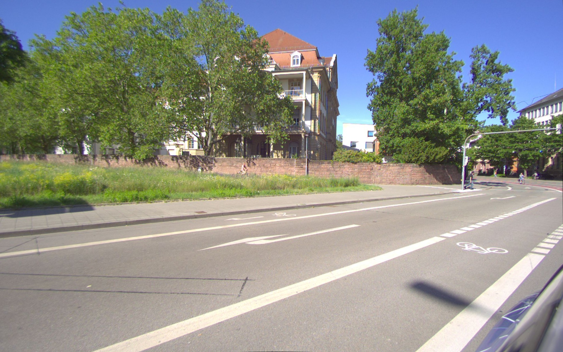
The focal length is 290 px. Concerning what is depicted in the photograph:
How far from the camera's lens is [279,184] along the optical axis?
17996mm

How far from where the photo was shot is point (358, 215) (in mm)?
10346

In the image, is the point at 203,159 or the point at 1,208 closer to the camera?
the point at 1,208

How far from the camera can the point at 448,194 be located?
20.8 meters

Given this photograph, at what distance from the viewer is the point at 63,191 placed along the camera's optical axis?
10608mm

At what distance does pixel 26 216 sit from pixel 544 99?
105081mm

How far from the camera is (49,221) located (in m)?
7.45

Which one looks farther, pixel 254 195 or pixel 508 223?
pixel 254 195

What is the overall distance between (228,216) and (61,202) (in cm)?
547

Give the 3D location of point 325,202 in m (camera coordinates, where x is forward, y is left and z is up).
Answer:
(13.47, -2.22, -1.31)

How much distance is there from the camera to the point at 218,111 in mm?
27125

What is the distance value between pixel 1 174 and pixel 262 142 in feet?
121

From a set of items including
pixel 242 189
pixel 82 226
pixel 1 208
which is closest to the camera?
pixel 82 226

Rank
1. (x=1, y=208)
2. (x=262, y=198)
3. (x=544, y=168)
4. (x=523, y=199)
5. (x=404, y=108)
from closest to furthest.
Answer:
(x=1, y=208) < (x=262, y=198) < (x=523, y=199) < (x=404, y=108) < (x=544, y=168)

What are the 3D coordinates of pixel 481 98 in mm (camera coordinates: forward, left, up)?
(31057, -21677, 7602)

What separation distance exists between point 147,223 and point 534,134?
92.3 m

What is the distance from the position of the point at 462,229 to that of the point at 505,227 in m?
1.51

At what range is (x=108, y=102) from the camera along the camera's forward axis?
36336mm

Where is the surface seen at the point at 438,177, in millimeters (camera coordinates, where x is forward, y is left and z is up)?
(33698, -18637, -544)

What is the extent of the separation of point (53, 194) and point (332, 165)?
943 inches

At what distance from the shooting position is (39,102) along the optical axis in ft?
120

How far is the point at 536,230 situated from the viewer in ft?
25.9

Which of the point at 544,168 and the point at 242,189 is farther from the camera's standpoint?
the point at 544,168
